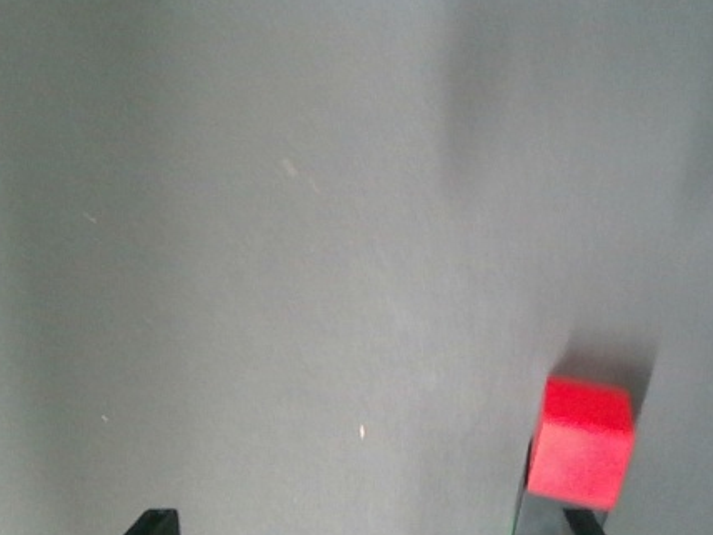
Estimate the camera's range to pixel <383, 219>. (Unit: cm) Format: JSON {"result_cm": 27}
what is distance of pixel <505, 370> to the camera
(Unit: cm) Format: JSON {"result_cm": 28}
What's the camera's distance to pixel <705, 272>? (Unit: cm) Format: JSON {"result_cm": 24}
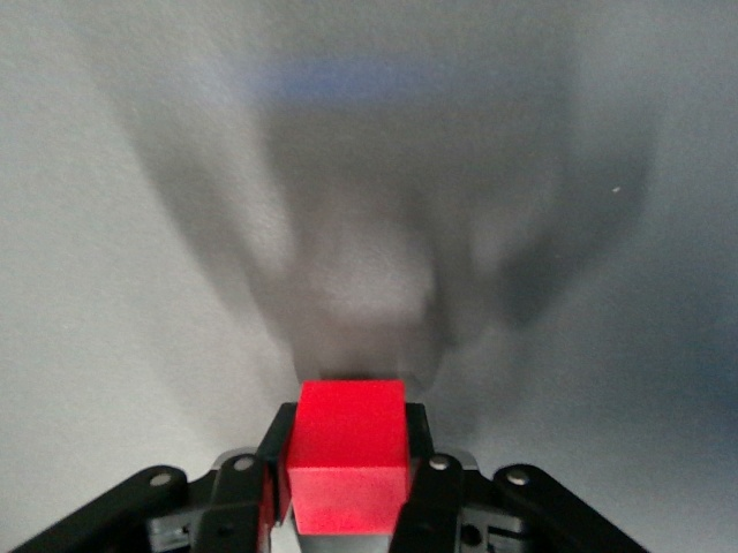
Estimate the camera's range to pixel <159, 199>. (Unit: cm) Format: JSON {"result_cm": 13}
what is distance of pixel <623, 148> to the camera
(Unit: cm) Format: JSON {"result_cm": 12}
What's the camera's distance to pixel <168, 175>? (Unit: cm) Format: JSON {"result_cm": 12}
